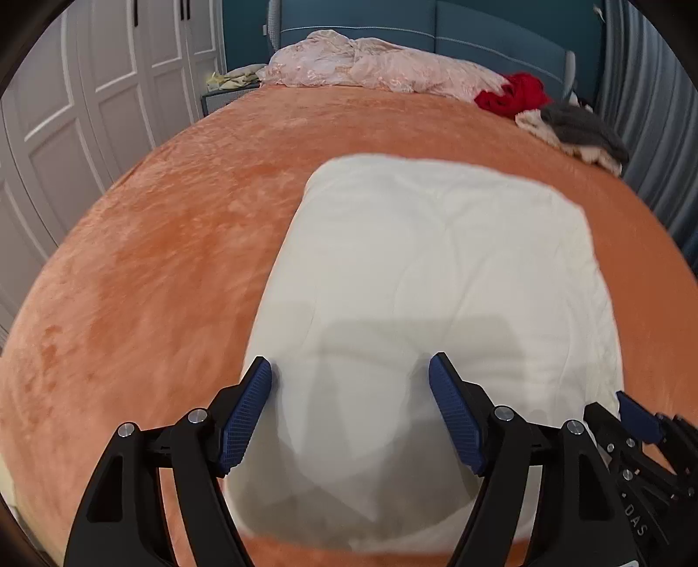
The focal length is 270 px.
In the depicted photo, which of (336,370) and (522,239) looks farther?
(522,239)

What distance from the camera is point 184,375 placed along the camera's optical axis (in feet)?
0.547

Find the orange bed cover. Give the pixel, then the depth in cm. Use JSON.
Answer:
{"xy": [153, 262], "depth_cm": 23.6}

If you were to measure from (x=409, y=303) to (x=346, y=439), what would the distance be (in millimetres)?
72

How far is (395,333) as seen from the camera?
4.92 inches

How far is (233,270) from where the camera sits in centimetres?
23.3

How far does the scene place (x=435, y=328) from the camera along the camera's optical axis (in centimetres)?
12.6

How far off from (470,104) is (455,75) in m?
0.178

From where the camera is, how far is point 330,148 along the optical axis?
0.408 metres

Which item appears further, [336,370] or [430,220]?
[430,220]

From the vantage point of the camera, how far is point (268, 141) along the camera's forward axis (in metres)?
0.439

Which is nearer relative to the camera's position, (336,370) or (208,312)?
(336,370)

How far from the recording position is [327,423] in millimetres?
102

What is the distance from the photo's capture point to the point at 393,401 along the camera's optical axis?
0.352 ft

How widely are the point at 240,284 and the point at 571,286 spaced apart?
26.1 centimetres

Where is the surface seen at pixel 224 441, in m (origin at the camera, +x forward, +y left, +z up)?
(0.061, 0.035, -0.042)

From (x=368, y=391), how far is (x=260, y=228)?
22.0 centimetres

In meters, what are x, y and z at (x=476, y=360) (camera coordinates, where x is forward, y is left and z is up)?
(0.117, -0.060, -0.033)
